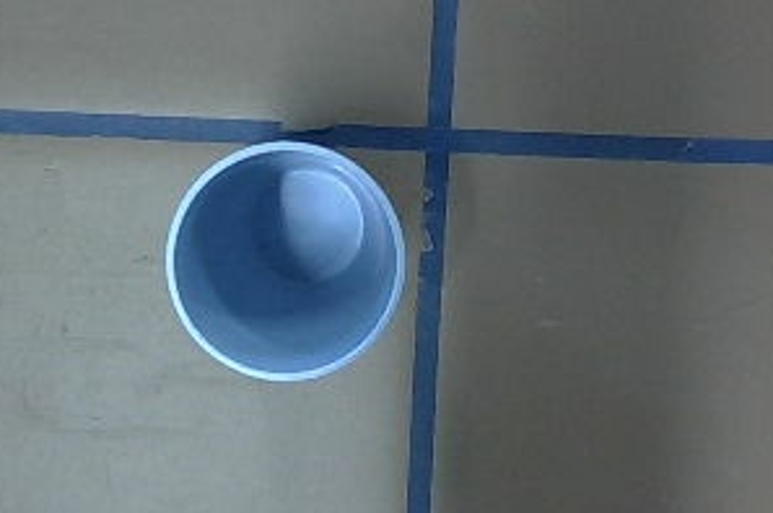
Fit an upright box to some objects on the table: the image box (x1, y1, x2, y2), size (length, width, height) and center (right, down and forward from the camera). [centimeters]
1. blue plastic cup: [166, 142, 407, 381]; [7.9, 7.4, 9.4]; [-3.5, -0.3, 45.1] cm

